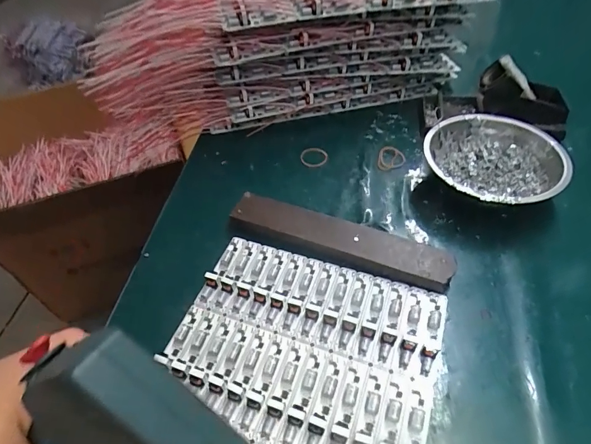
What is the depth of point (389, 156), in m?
0.422
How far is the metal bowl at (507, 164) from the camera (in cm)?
37.5
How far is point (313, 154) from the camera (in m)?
0.426
